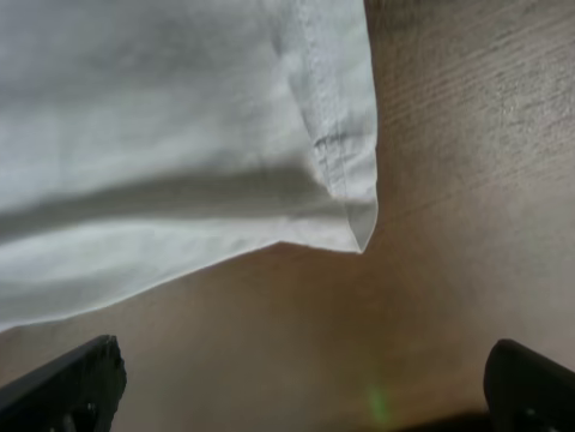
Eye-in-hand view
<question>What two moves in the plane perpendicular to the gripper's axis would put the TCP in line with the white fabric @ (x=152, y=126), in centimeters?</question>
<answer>Left by 5.4 centimeters, up by 4.2 centimeters</answer>
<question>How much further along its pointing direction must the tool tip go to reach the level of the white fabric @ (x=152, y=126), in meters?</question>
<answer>About 0.066 meters</answer>
